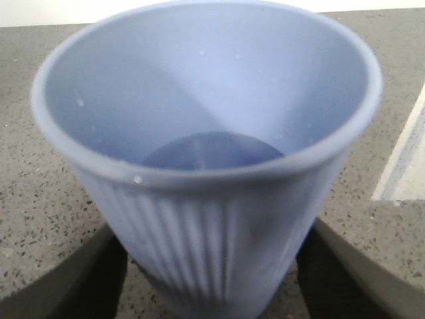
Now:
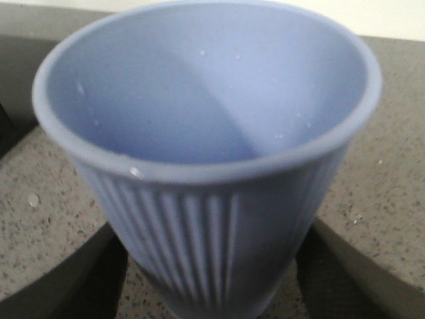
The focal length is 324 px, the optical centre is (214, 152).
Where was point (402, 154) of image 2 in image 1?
hidden
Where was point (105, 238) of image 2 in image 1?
on the gripper
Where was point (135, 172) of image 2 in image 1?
moved
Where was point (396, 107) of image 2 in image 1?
hidden
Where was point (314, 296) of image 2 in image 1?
on the gripper
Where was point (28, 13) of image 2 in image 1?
out of view
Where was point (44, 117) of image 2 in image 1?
moved
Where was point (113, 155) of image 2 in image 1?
moved
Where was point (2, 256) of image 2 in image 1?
out of view
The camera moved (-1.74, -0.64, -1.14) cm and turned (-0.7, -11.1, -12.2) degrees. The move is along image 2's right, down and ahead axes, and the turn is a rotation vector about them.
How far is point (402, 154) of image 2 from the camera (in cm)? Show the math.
Same point in image 1: hidden, so can't triangulate
Estimated depth ≈ 22.6 cm
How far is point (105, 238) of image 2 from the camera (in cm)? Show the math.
Same point in image 1: it moves with the camera, so can't triangulate
Estimated depth ≈ 9.9 cm
